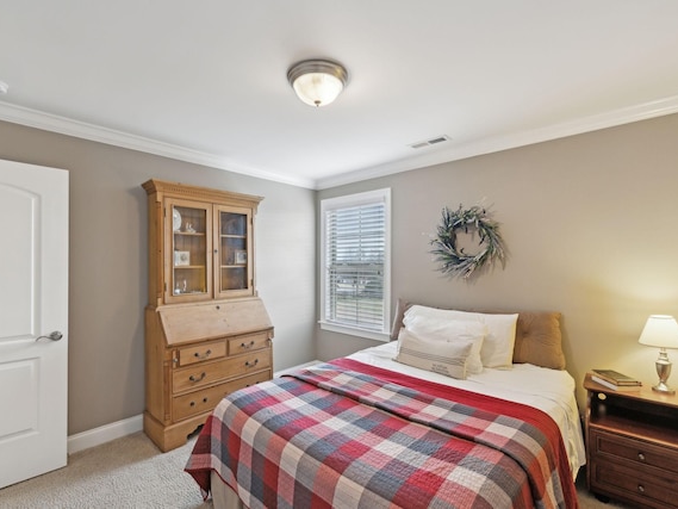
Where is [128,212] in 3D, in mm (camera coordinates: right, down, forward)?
(-1796, -355, 2818)

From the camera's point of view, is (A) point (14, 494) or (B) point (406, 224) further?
(B) point (406, 224)

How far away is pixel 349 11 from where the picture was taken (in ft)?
4.69

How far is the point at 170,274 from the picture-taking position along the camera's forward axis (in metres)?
2.80

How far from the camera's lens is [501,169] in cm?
294

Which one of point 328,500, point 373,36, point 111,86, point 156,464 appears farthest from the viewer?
point 156,464

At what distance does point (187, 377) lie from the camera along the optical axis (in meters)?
2.68

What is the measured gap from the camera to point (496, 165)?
9.73 ft

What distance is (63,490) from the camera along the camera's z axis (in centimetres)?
211

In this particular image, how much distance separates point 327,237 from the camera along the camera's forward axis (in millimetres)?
4330

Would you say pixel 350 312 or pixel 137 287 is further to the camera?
pixel 350 312

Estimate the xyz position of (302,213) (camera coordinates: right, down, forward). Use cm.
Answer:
(-47, -51, 425)

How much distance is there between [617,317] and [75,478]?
390cm

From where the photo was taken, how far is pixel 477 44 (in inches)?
65.8

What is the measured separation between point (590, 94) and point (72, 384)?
4185 mm

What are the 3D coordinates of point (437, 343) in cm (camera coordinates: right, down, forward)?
(71, 64, 241)

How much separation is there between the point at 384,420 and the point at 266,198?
286 cm

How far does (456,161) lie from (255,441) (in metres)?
2.83

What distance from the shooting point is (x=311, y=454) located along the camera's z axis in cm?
140

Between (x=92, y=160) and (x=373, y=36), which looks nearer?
(x=373, y=36)

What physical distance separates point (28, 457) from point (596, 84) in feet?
14.2

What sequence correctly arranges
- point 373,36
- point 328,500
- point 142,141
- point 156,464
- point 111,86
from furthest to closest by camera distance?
point 142,141 → point 156,464 → point 111,86 → point 373,36 → point 328,500

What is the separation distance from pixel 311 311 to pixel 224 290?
144 cm
